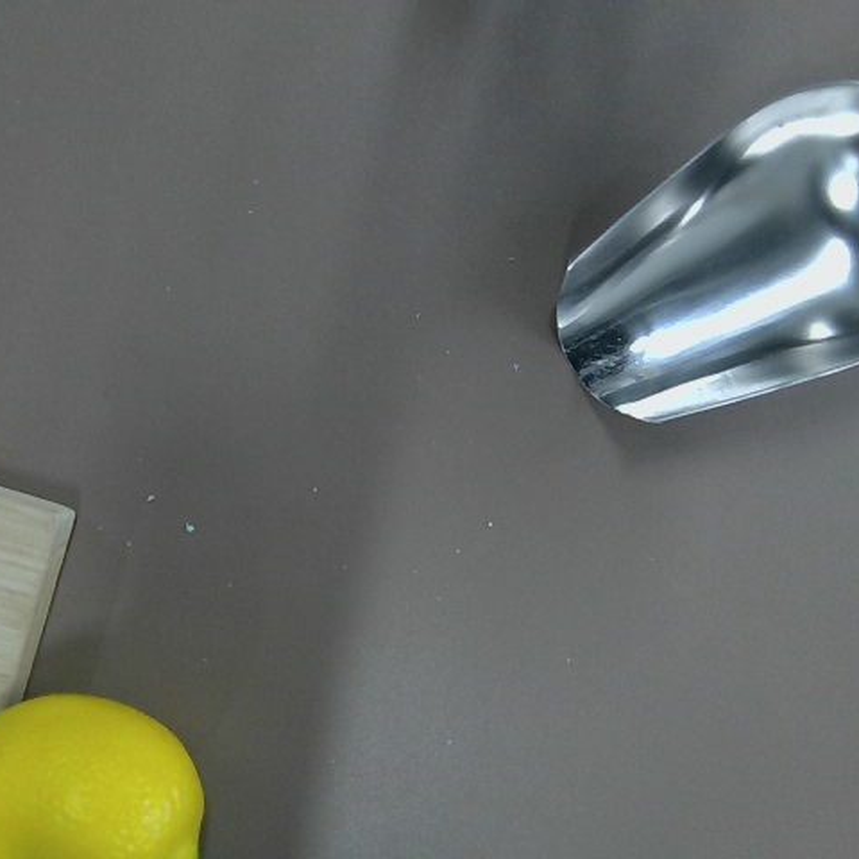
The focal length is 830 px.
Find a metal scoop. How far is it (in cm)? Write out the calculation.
Location: (775, 249)
Opposite edges: (750, 116), (827, 375)
Apparent size = sqrt((827 - 750)**2 + (375 - 116)**2) = 270 px
True size ~ 9.7 cm
Distance from the camera = focal length * true size / apparent size = 830 * 9.7 / 270 = 29.8 cm
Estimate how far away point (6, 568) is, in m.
0.313
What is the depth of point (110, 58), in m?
0.330
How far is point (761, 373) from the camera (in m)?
0.304
